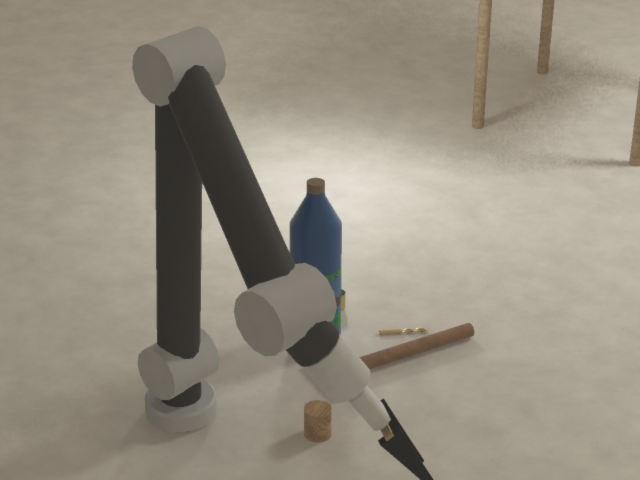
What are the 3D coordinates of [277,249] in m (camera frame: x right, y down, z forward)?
(-0.054, 0.012, 1.750)

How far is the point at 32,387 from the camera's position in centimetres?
230.1

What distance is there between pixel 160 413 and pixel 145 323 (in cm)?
32.1

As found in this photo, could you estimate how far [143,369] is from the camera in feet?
7.16

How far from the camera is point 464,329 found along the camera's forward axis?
7.925 feet

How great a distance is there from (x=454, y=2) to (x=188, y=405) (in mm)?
2070

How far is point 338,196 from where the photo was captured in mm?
2902

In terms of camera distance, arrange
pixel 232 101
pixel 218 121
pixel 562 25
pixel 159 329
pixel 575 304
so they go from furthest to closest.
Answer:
1. pixel 562 25
2. pixel 232 101
3. pixel 575 304
4. pixel 159 329
5. pixel 218 121

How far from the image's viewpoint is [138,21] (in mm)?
3807

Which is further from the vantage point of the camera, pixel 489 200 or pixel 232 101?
pixel 232 101

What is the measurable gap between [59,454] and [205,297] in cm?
50.1

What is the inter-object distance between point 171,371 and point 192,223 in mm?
252

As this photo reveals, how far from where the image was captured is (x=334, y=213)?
7.530 feet

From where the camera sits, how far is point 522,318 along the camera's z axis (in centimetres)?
249.0

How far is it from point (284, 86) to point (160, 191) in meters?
1.45

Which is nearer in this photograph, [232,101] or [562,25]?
[232,101]

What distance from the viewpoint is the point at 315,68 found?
3.52 m

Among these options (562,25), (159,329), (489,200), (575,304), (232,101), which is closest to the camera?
(159,329)

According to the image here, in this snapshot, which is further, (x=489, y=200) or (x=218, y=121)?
(x=489, y=200)

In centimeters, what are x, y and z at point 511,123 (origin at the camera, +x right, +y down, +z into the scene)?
(44.5, -27.1, 322.5)

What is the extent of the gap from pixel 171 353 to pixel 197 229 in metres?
0.22

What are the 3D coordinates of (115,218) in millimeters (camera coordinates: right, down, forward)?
(-415, -44, 2816)

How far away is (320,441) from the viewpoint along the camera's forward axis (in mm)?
2173
